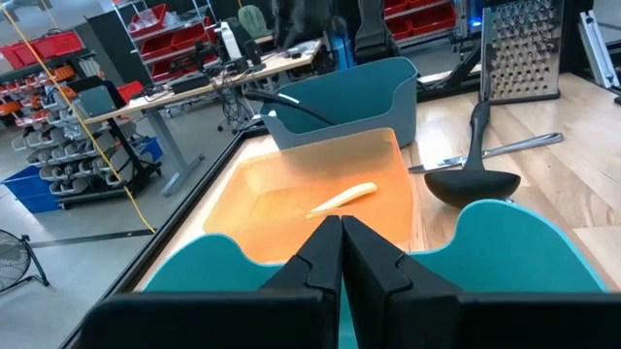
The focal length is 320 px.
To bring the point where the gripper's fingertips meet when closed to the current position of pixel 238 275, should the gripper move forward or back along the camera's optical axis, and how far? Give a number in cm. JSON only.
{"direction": "forward", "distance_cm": 18.2}

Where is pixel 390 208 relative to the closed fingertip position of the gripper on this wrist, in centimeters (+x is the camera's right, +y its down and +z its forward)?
(7.8, 1.7, 24.9)

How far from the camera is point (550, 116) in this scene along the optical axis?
51.7 centimetres

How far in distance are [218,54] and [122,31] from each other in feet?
8.965

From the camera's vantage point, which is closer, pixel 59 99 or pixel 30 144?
pixel 59 99

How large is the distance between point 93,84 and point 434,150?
280.9cm

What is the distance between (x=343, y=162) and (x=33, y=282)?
2.789 m

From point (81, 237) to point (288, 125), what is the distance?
281.1cm

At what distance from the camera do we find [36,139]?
2.978m

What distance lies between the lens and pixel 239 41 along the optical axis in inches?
111.90

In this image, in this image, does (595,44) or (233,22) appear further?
(233,22)

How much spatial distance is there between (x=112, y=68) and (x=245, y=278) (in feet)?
18.828

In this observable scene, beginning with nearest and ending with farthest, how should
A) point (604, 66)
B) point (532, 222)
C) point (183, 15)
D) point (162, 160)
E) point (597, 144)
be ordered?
point (532, 222) < point (597, 144) < point (604, 66) < point (162, 160) < point (183, 15)

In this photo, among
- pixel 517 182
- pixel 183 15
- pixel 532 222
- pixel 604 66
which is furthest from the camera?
pixel 183 15

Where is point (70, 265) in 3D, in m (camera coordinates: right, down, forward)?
(-1.801, 0.651, 2.304)

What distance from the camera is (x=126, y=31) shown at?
4.639 meters

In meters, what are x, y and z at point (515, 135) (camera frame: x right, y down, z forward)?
(0.324, -0.068, 0.498)

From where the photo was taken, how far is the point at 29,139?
298.8 cm

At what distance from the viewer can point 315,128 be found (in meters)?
0.678

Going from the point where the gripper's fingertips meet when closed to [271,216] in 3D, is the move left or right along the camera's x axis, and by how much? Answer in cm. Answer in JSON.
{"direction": "left", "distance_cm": 7.6}

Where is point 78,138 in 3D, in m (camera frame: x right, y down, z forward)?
(-2.076, -0.348, 2.745)

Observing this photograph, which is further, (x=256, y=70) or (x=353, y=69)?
(x=256, y=70)

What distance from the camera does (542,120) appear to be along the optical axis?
51.6 cm

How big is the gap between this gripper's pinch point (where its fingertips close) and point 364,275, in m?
0.037

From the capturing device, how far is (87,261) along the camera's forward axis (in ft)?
7.492

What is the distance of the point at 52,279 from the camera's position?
220.3cm

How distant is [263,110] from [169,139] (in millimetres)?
2875
